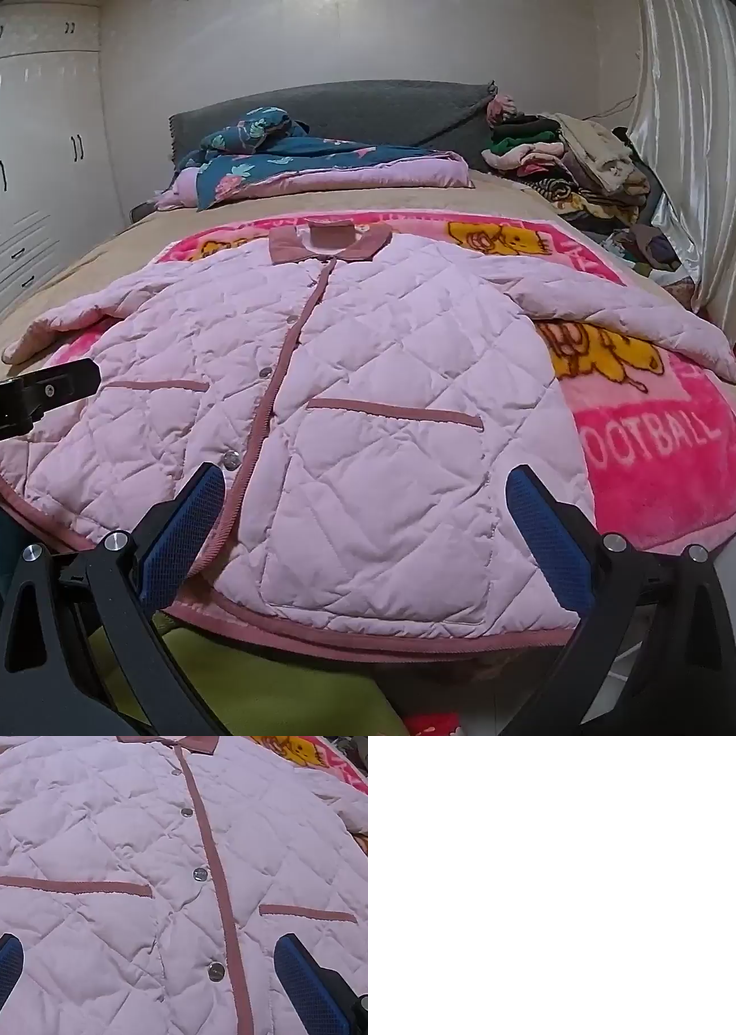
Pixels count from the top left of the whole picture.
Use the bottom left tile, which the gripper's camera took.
Question: Check: the pink quilted jacket at pixel (107,855) nearer than 13 centimetres to camera?
a. Yes
b. No
Answer: b. No

Question: Not the pixel distance, the real one: how far is the surface at (313,991) from the pink quilted jacket at pixel (107,855)?
a. 23.0 centimetres
b. 39.4 centimetres
Answer: a. 23.0 centimetres

Question: How far are the surface at (72,999) and the surface at (27,1034) from each other?
a. 1.7 centimetres
b. 4.0 centimetres
c. 1.1 centimetres
d. 2.6 centimetres
Answer: b. 4.0 centimetres

